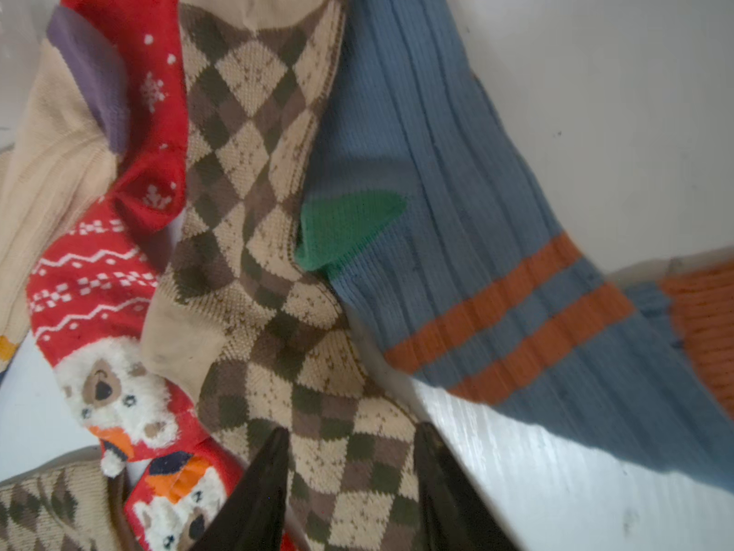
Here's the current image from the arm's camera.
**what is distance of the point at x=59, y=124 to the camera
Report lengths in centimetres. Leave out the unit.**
13.0

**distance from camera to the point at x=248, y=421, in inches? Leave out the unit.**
5.2

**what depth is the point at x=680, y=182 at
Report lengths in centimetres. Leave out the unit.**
10.3

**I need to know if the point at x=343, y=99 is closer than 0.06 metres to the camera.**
No

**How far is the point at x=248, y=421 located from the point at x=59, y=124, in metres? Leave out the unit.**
0.154

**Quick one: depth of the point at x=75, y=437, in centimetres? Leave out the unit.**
16.5

